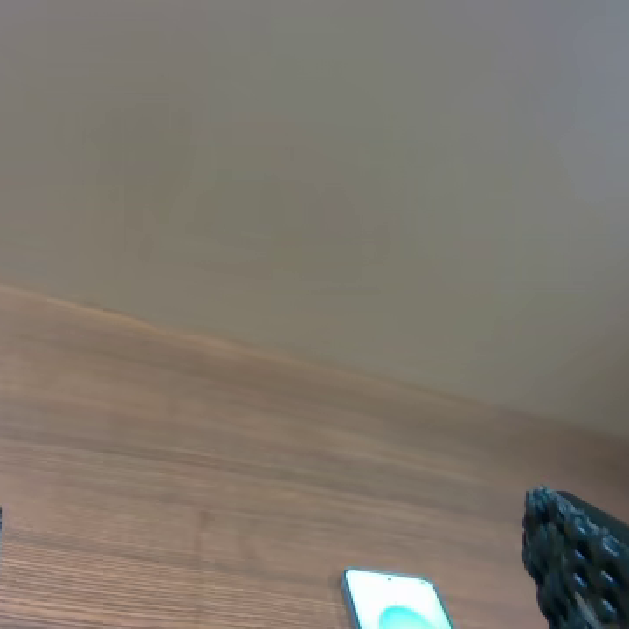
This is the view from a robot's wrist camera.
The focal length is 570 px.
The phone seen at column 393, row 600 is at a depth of 37.0 cm.
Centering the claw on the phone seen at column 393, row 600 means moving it 8.0 cm right and 25.9 cm down.
